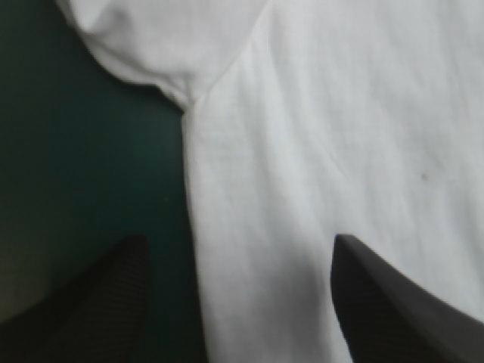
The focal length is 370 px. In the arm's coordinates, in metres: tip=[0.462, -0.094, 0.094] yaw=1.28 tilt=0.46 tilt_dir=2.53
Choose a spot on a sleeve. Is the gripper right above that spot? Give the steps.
Sleeve: pixel (166, 45)
Going straight down, the gripper lands at: (239, 256)
Offset right in the image ≈ -0.023 m
Offset up in the image ≈ 0.073 m
Image right, in the arm's axes = (cos(yaw), sin(yaw)) = (cos(1.28), sin(1.28)) = (0.287, 0.958)
Image up, in the arm's axes = (-sin(yaw), cos(yaw)) = (-0.958, 0.287)
Move = offset right * image right + offset up * image up = -0.023 * (0.287, 0.958) + 0.073 * (-0.958, 0.287) = (-0.077, -0.001) m
Target = tip + move = (0.462, -0.094) + (-0.077, -0.001) = (0.385, -0.095) m
Distance to move = sqrt((-0.077)^2 + (-0.001)^2) = 0.077 m
Lined up (within 0.02 m)? 0.077 >= 0.02, so no
